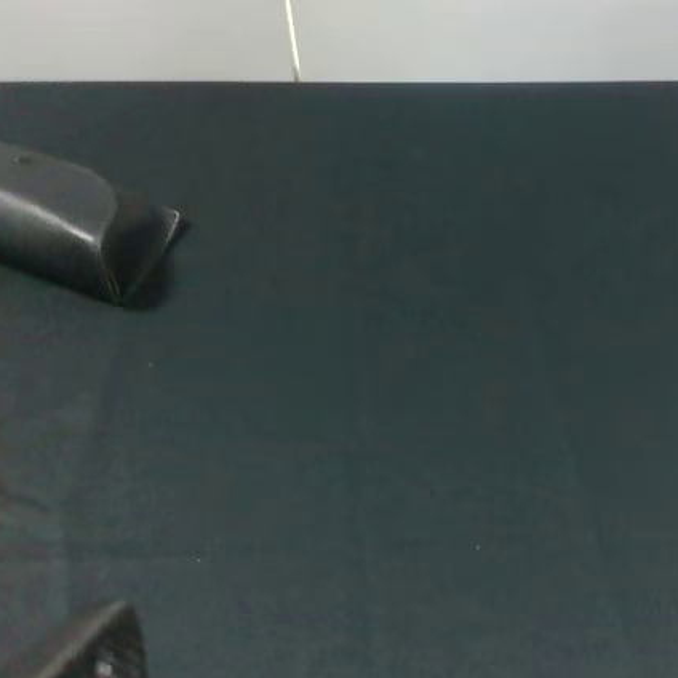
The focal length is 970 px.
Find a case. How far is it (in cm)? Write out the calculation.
Location: (58, 216)
Edges: (42, 277), (82, 166)
Apparent size = √((82 − 42)² + (277 − 166)²) = 118 px
Physical size ≈ 5.9 cm
Depth = focal length × physical size / apparent size = 970 × 5.9 / 118 = 48.5 cm
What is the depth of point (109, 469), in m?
0.42
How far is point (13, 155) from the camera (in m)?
0.50
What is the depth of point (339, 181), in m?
0.56
